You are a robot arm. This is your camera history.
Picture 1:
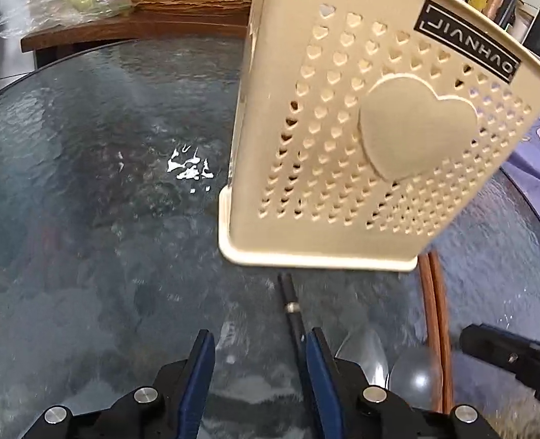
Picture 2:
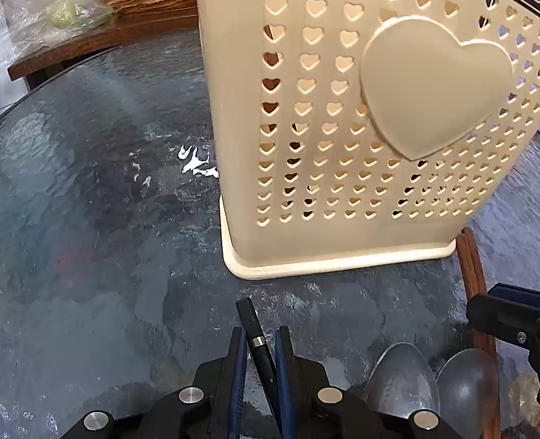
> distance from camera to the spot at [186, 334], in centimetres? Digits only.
12.9
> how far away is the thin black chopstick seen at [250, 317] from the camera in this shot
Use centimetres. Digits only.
13.3
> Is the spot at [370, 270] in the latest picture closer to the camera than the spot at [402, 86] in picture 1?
no
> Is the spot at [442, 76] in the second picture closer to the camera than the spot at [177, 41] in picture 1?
yes
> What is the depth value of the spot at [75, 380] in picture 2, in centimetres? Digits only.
10.8
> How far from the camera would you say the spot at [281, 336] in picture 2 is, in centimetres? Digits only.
10.5
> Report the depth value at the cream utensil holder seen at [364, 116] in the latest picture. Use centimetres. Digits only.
8.5
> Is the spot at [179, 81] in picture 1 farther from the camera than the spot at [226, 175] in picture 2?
yes
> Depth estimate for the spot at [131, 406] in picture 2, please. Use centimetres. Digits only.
10.5
